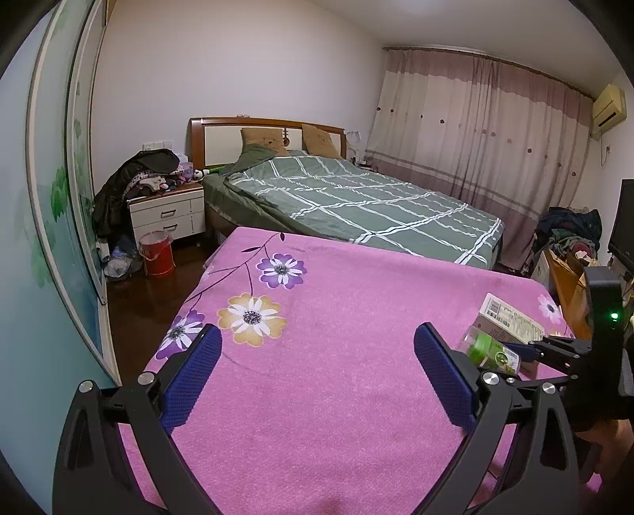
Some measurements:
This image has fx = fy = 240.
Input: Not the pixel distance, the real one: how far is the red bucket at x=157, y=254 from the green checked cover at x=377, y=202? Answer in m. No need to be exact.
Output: 1.5 meters.
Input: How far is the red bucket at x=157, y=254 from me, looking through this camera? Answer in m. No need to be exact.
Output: 1.4 meters.
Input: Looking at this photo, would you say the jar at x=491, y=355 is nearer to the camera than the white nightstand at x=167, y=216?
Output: Yes.
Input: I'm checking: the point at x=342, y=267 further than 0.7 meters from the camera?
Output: No.
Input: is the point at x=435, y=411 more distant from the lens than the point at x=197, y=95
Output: No.
